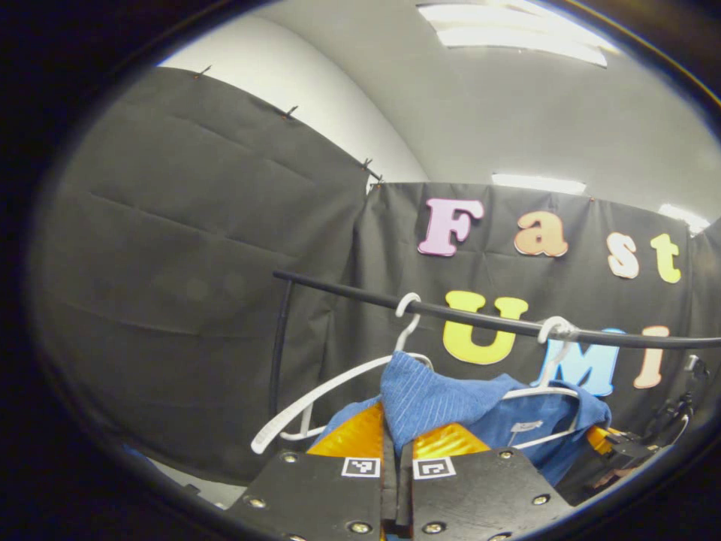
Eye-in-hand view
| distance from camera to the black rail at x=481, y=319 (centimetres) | 24.8 |
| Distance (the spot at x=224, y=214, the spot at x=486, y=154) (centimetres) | 263.9 |
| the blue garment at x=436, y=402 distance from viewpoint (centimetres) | 10.2 |
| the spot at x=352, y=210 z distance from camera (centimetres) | 130.0 |
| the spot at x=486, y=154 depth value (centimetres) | 212.6 |
